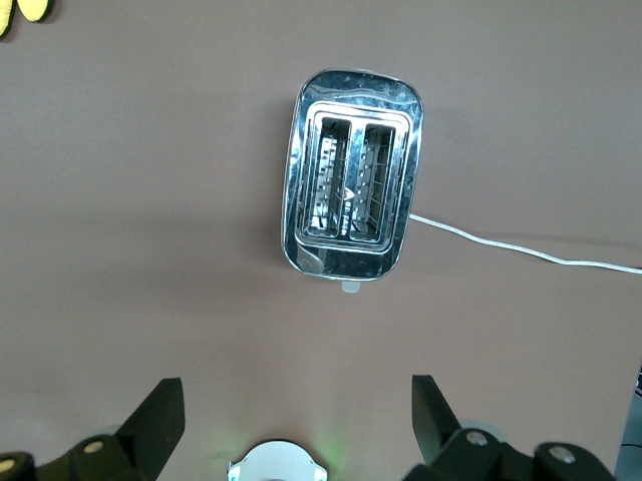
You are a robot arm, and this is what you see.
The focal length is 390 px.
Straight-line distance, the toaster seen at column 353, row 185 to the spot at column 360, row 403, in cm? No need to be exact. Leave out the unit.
46

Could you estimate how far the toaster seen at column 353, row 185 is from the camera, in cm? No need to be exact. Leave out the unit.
46

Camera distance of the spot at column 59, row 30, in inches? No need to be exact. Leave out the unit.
23

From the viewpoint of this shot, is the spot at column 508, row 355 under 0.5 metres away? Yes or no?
No.

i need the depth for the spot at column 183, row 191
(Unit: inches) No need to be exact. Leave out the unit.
25

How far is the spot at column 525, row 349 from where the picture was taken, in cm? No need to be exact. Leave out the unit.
71

